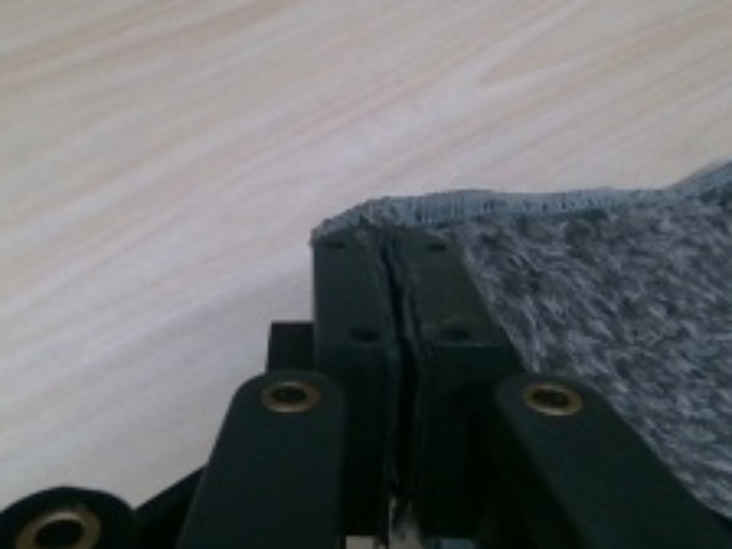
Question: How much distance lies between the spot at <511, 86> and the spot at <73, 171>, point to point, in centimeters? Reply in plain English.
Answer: distance from the spot at <511, 86> to the spot at <73, 171> is roughly 12.8 cm

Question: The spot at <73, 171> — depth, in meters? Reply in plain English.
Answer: The z-distance from the camera to the spot at <73, 171> is 0.192 m.

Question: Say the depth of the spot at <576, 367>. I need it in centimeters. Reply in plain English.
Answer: The spot at <576, 367> is at a depth of 17.9 cm.

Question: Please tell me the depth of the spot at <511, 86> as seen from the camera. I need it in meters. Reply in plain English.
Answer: The z-distance from the camera to the spot at <511, 86> is 0.209 m.

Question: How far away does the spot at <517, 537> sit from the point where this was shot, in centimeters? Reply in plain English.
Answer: From where the picture was taken, the spot at <517, 537> is about 7.6 cm away.

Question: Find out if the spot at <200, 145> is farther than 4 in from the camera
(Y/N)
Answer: Y

